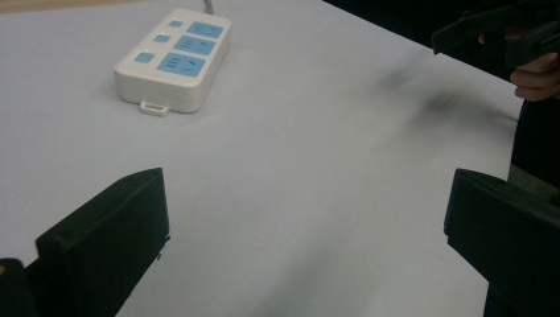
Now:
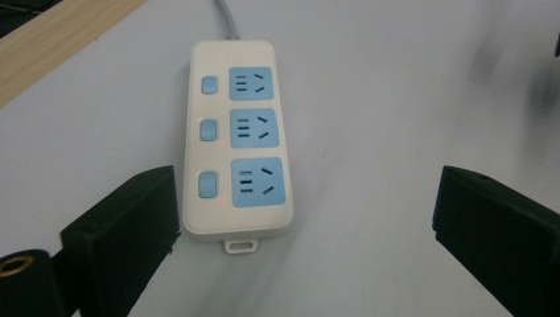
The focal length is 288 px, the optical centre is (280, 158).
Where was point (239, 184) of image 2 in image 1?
[167, 62]
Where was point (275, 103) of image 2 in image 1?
[218, 41]
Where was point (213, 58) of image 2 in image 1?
[185, 15]
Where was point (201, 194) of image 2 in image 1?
[136, 59]
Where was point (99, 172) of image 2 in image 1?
[71, 53]
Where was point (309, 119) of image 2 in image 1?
[245, 71]
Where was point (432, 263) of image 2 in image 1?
[308, 161]
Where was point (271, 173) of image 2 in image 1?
[194, 64]
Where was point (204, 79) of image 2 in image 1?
[173, 21]
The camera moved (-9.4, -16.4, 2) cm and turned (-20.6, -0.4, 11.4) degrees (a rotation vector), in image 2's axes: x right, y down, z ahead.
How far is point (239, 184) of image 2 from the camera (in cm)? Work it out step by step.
Match in image 1: (167, 62)
Lens distortion: small
Corrected for the turn = (167, 62) rotated by (20.6, 0.4, -11.4) degrees = (115, -42)
Shift in y = -42 - 184 = -226 px
Pixels from centre = -42 - 158 = -200 px
Depth = (focal length * move down - pixels from centre * move ahead) / shift = (288 * (-16.4) - (-200) * 2) / (-226) = (-4723.2 - (-400)) / (-226) = -4323.2 / (-226) = 19.1 cm
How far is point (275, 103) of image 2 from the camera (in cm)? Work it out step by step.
Match in image 1: (218, 41)
Lens distortion: small
Corrected for the turn = (218, 41) rotated by (20.6, 0.4, -11.4) degrees = (166, -86)
Shift in y = -86 - 103 = -189 px
Pixels from centre = -86 - 158 = -244 px
Depth = (focal length * move down - pixels from centre * move ahead) / shift = (288 * (-16.4) - (-244) * 2) / (-189) = (-4723.2 - (-488)) / (-189) = -4235.2 / (-189) = 22.4 cm
